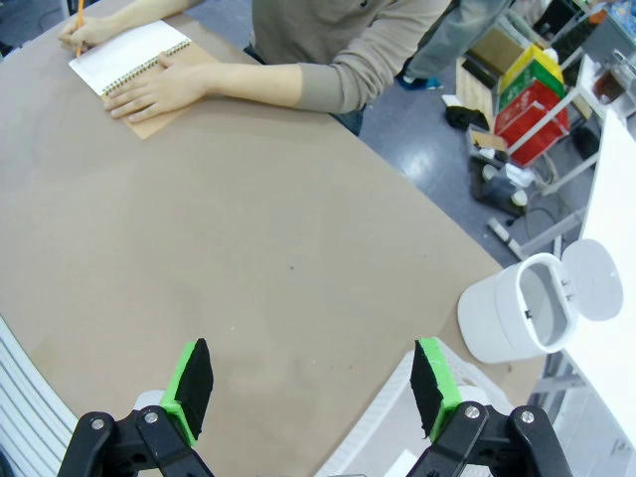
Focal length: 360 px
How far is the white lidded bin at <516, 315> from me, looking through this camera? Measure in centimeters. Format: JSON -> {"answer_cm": 40.3}
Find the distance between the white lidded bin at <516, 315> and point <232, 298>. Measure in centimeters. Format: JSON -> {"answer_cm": 36.2}
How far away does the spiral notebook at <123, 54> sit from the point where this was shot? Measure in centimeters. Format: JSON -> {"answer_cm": 54.1}
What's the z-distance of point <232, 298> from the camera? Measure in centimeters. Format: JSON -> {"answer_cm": 45.1}
